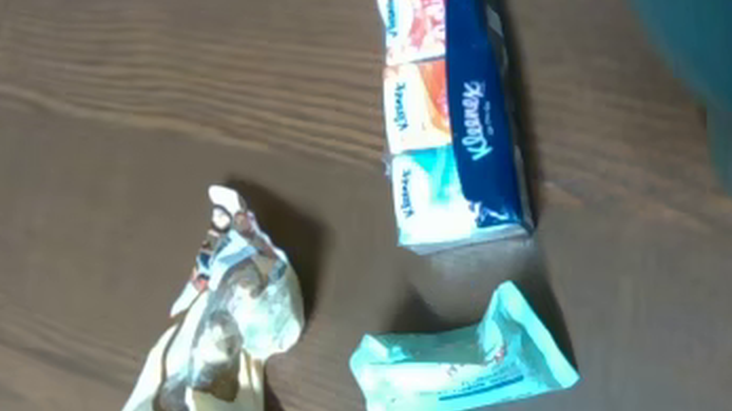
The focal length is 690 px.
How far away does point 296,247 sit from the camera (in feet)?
1.565

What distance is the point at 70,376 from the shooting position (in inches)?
20.63

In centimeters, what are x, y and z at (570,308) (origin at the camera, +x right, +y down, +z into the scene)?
(12.3, 6.2, 40.3)

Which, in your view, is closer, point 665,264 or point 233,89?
point 665,264

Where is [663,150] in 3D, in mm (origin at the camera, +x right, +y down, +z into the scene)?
(179, -33, 404)

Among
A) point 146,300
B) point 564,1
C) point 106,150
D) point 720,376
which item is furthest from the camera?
point 106,150

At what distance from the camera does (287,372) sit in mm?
459

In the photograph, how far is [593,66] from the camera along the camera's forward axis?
16.90 inches

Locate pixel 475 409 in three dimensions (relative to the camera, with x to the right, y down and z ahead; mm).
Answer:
(68, 126, 410)

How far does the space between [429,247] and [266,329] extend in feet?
0.376

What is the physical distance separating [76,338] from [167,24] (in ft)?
0.832

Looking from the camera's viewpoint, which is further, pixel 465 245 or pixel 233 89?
pixel 233 89

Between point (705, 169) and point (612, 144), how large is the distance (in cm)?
5.6

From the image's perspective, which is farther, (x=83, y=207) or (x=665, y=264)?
(x=83, y=207)

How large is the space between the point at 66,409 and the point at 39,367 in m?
0.043

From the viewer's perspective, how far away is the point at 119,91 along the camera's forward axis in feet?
1.844

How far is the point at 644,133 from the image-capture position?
1.344 feet

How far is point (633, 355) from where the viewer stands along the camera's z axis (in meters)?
0.385

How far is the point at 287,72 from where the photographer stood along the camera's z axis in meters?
0.509

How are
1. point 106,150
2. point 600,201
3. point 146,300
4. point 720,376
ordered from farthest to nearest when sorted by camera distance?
point 106,150 > point 146,300 > point 600,201 > point 720,376

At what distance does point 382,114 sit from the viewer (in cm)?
47.5

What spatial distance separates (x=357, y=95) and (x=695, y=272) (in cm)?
24.8

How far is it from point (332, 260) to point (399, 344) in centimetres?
9.7
